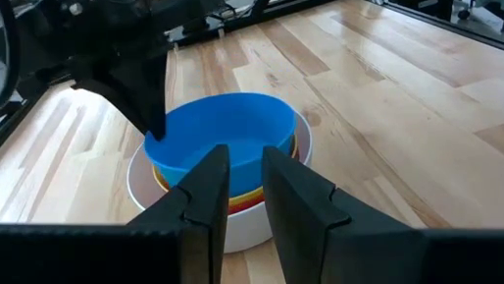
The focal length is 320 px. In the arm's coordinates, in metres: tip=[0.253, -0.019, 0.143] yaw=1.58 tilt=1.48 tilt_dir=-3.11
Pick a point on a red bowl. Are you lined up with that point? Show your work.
Red bowl: at (239, 203)
Where the gripper would land if it went straight down: below the picture
Offset right in the picture: about -0.017 m
Offset up in the picture: about 0.073 m
Picture right, in the arm's axes = (cos(yaw), sin(yaw)) = (cos(1.58), sin(1.58)) = (-0.009, 1.000)
Picture up, in the arm's axes = (-sin(yaw), cos(yaw)) = (-1.000, -0.009)
Move = offset right * picture right + offset up * picture up = -0.017 * (-0.009, 1.000) + 0.073 * (-1.000, -0.009) = (-0.073, -0.018) m
New position = tip + move = (0.253, -0.019) + (-0.073, -0.018) = (0.180, -0.037) m
Length of the move = sqrt((-0.073)^2 + (-0.018)^2) = 0.075 m
Lined up (within 0.02 m)? 0.075 >= 0.02, so no
